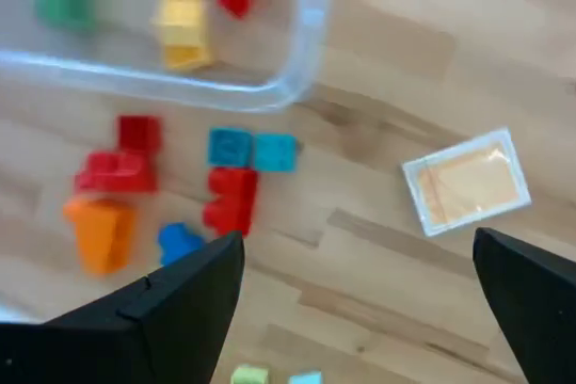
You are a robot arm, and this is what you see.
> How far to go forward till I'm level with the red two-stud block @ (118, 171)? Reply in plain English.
The forward offset of the red two-stud block @ (118, 171) from the gripper's fingertips along the gripper's pointing direction is 20.0 cm.
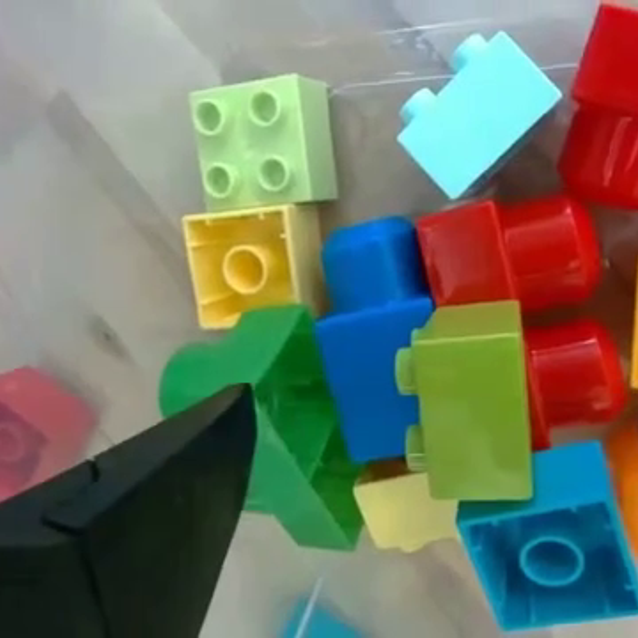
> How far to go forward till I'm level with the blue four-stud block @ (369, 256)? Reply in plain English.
The forward offset of the blue four-stud block @ (369, 256) from the gripper's fingertips along the gripper's pointing direction is 4.2 cm.
